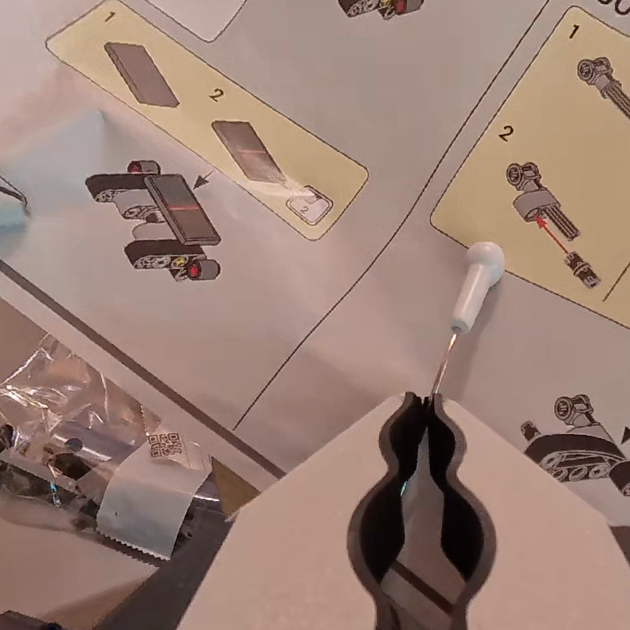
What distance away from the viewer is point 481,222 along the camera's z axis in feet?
0.538

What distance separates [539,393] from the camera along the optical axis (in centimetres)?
14.0

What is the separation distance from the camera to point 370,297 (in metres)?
0.167

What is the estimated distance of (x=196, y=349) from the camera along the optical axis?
17.3 centimetres

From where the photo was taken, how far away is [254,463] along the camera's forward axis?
16.2 centimetres

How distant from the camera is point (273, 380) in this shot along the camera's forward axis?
167mm
